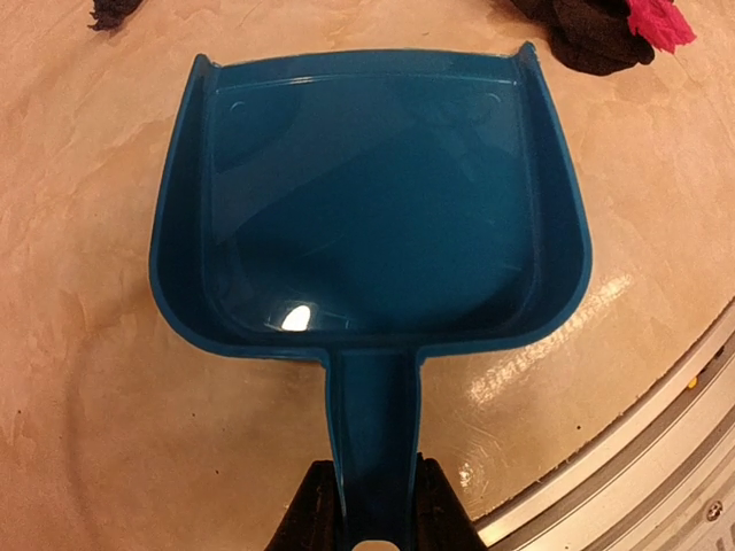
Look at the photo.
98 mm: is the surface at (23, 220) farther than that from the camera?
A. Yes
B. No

A. Yes

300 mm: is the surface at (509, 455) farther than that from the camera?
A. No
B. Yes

A. No

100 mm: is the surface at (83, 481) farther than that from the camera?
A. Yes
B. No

A. Yes

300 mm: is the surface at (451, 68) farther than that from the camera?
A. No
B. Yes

A. No

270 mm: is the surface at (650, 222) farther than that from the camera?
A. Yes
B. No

B. No

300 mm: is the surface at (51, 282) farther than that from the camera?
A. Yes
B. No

B. No

